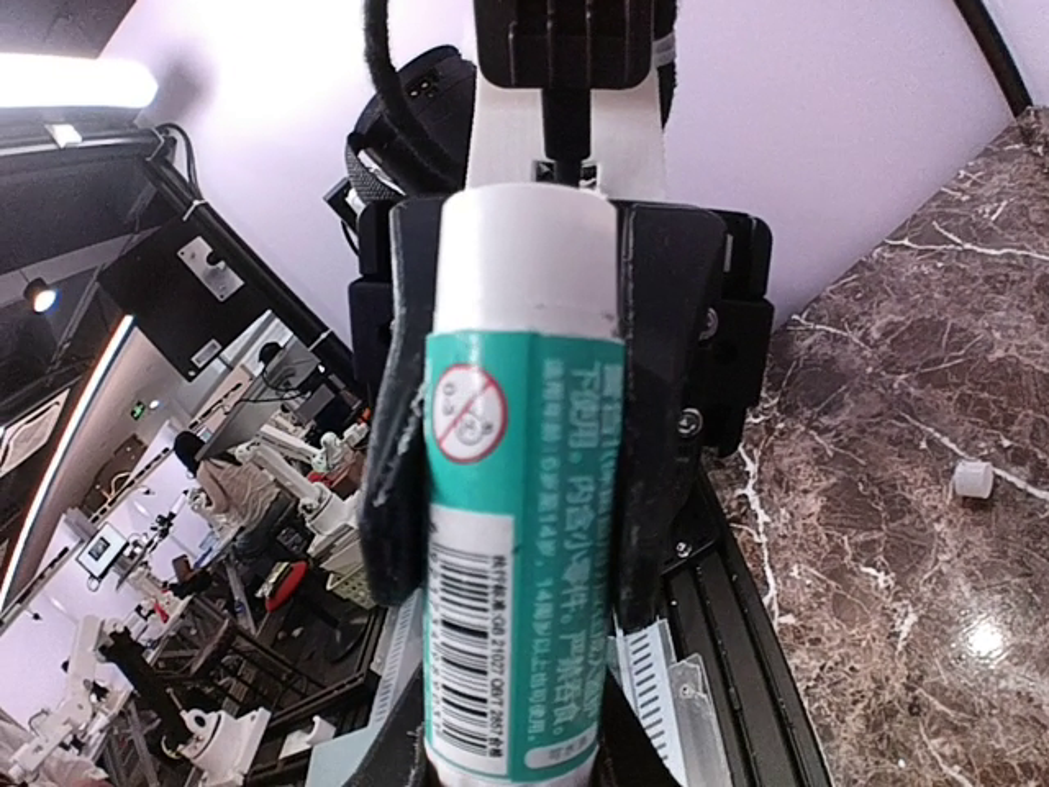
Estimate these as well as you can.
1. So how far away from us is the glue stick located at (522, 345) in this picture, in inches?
Somewhere near 2 in.
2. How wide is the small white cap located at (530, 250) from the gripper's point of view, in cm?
Approximately 2 cm.
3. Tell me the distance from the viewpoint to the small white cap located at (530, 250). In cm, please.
It's about 6 cm away.
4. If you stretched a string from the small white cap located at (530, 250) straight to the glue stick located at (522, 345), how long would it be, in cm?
About 1 cm, straight-line.
